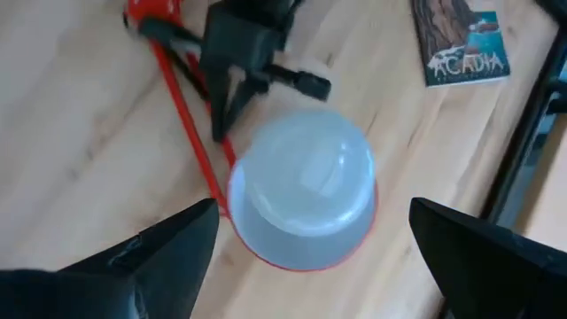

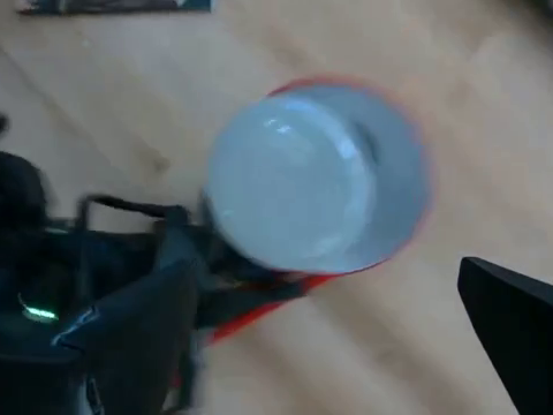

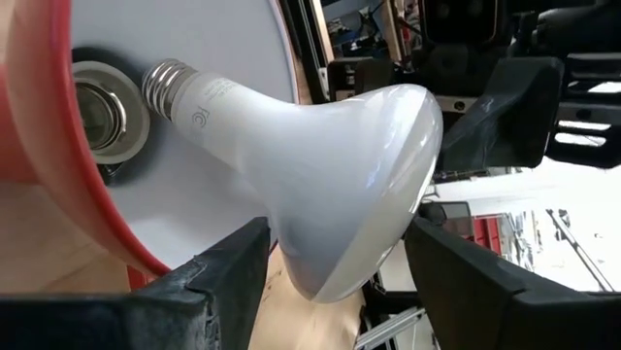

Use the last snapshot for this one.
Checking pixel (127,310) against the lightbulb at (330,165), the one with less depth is pixel (127,310).
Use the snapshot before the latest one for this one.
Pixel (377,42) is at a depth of 33.8 cm.
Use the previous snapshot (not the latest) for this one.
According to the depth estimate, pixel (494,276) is 8.8 cm from the camera.
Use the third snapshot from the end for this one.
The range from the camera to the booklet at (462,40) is 44.1 cm.
